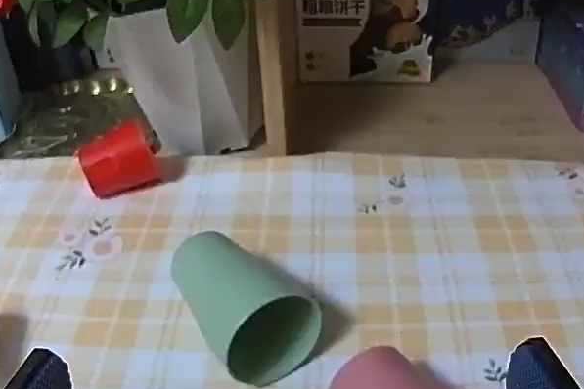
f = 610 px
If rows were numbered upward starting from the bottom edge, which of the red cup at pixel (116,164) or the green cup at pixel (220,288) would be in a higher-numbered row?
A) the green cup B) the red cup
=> B
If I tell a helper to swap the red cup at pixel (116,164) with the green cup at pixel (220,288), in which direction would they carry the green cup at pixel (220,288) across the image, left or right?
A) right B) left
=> B
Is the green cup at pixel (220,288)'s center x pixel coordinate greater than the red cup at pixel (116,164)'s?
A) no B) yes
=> B
